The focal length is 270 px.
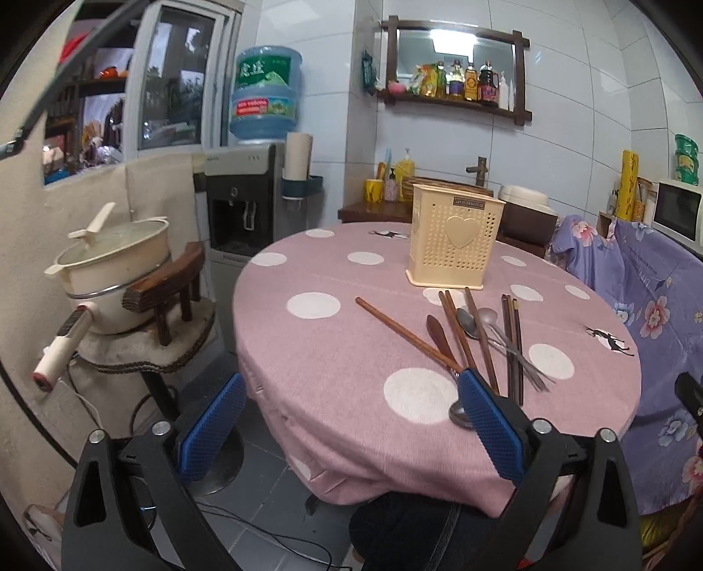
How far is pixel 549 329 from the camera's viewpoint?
321 mm

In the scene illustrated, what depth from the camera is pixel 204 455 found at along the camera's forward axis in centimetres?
6.9

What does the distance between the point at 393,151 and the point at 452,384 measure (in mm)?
1292

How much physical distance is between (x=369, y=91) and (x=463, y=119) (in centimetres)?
49.0

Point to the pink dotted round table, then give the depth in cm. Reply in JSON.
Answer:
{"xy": [308, 352], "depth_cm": 27.0}

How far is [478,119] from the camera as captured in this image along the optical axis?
1.003 m

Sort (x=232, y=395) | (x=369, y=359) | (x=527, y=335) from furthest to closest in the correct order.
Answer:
(x=527, y=335) → (x=369, y=359) → (x=232, y=395)

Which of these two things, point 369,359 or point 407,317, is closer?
point 369,359

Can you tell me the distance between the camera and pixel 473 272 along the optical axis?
1.352 ft

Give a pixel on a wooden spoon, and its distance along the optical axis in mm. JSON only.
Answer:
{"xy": [440, 336], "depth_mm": 290}

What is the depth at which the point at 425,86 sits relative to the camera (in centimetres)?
95.0

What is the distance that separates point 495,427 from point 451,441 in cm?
12.6

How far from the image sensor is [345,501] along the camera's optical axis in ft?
0.699

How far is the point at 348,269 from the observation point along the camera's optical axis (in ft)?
1.531

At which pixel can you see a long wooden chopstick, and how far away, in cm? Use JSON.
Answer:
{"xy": [404, 332], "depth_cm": 29.3}

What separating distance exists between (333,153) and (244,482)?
1.249m

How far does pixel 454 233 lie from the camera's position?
378 mm

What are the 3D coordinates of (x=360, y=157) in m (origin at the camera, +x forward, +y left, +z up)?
(1.092, -0.041, 0.610)

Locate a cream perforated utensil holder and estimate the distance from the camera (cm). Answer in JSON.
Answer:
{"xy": [455, 237], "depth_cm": 38.2}

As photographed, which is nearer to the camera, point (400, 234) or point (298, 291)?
point (298, 291)

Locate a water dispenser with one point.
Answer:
(242, 211)

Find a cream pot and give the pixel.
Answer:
(114,272)

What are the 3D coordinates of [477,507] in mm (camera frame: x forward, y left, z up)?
(156, -107, -180)
